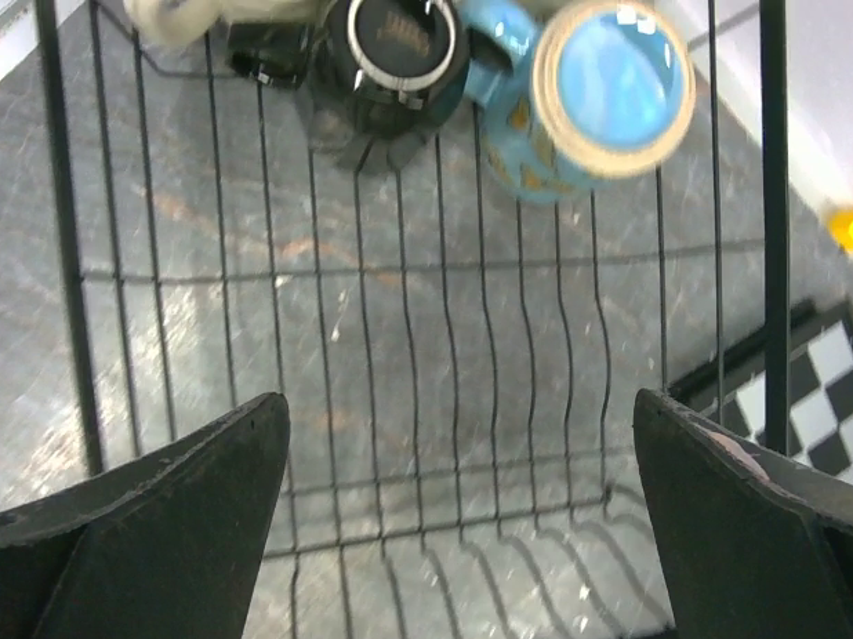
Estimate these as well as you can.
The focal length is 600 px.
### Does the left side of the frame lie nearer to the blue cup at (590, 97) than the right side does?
No

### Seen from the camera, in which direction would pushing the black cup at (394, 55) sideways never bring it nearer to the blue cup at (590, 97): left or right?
Left

